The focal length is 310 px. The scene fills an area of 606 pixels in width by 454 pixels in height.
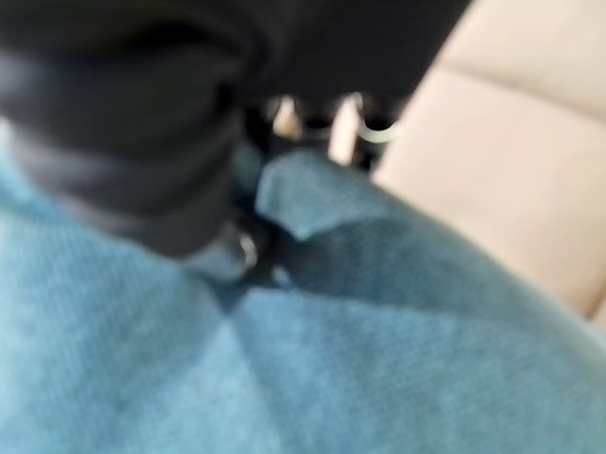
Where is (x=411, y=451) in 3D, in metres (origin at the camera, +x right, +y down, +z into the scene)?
(0.025, 0.051, 0.070)

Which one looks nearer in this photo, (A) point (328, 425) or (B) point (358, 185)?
(A) point (328, 425)

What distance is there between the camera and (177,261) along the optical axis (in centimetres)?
7.4

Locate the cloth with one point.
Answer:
(387, 319)

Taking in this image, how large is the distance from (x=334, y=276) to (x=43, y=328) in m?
0.076

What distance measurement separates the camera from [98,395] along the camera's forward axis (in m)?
0.075

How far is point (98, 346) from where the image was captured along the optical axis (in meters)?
0.078

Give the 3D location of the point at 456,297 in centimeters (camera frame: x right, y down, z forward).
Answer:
(4.1, 1.9, 8.3)

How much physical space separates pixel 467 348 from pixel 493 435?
0.020 metres

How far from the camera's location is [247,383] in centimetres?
7.8

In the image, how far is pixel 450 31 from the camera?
64 millimetres

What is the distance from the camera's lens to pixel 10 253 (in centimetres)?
7.7

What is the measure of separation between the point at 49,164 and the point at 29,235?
0.046 meters

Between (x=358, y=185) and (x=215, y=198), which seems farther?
(x=358, y=185)

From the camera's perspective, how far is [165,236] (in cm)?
6.6

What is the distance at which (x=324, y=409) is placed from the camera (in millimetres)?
73

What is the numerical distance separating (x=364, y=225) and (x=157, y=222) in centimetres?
5.3
